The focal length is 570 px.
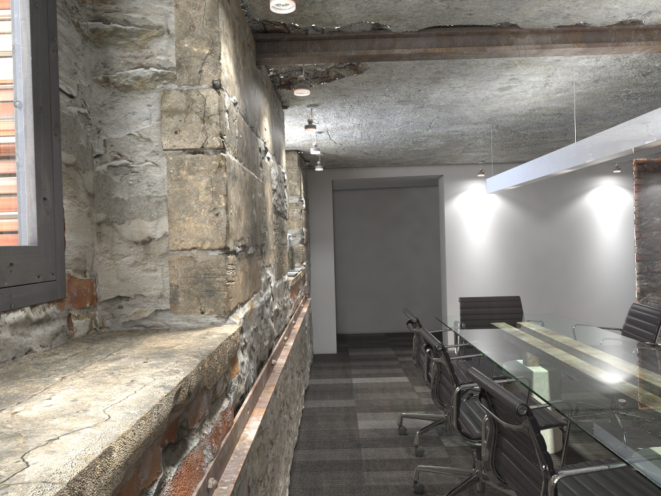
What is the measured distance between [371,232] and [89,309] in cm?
657

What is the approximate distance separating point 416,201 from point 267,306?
583cm

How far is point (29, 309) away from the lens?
1239 millimetres

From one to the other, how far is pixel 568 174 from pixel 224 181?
5.90 m

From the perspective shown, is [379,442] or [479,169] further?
[479,169]

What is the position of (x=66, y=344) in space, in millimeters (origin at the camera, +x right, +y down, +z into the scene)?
(-638, 233, 1381)

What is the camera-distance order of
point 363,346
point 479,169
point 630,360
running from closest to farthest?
point 630,360 → point 479,169 → point 363,346

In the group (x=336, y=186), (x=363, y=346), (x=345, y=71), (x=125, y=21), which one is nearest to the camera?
(x=125, y=21)

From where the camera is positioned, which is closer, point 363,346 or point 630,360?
point 630,360

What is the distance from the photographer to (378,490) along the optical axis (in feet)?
9.77

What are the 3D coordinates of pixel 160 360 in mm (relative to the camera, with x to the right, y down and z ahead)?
(-343, 227, 1153)

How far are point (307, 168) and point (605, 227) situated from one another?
3.50 metres

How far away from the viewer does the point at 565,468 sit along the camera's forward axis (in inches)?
82.4

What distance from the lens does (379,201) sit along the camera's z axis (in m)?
7.98

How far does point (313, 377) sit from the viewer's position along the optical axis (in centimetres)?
550

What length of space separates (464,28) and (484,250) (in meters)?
4.53

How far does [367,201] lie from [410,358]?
257cm

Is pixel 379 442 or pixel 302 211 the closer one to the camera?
pixel 379 442

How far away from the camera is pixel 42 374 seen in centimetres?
107

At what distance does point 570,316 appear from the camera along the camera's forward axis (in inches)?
260

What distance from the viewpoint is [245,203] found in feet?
6.25

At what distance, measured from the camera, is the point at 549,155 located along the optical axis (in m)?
3.05

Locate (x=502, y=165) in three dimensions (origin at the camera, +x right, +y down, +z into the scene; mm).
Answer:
(1984, -949, 6600)
